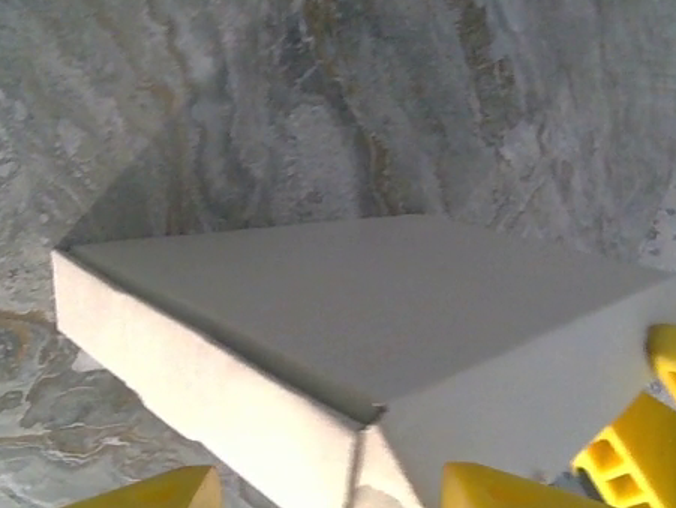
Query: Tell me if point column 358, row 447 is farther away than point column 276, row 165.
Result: nope
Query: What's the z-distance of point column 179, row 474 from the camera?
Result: 3.3 inches
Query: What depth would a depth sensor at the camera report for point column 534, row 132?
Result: 15.5 inches
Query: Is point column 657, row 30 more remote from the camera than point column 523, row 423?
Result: yep
